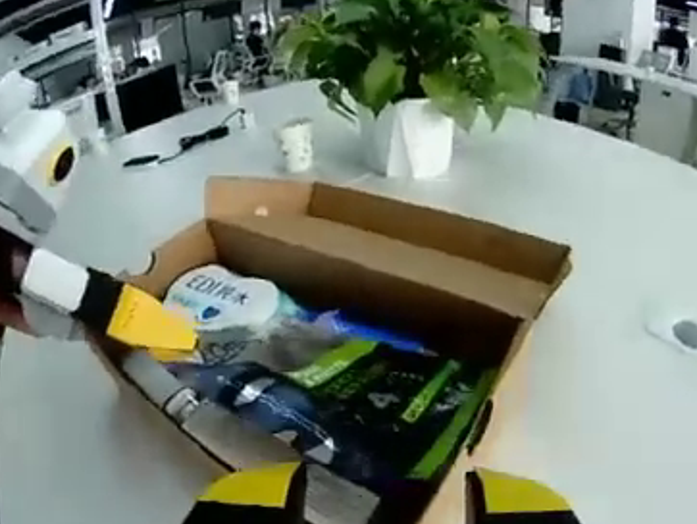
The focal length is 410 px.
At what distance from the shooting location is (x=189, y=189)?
675mm

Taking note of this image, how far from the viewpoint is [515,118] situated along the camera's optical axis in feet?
2.93

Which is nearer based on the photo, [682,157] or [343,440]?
[343,440]

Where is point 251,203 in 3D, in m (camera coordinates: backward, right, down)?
(-0.404, -0.100, -0.060)

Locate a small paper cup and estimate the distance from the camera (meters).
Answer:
(299, 147), 0.646 meters

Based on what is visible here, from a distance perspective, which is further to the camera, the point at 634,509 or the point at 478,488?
the point at 634,509

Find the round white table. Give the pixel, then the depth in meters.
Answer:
(651, 444), 0.202 meters

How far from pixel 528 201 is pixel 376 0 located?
0.33 metres

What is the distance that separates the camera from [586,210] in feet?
1.57

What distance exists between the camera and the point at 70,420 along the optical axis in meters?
0.28

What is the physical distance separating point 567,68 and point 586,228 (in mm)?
3990

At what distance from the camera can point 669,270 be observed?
354mm

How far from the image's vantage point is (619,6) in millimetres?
3403

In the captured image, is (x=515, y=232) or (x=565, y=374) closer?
(x=565, y=374)

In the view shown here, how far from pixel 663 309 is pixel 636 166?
454mm

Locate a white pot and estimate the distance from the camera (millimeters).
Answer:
(416,141), 561 millimeters

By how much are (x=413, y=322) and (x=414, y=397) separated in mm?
78

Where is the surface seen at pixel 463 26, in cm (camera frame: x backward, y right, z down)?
(-42.4, 13.4, -29.4)

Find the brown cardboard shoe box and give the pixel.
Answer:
[382, 288]

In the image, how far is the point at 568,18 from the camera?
404.4 centimetres

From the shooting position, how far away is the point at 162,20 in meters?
4.95
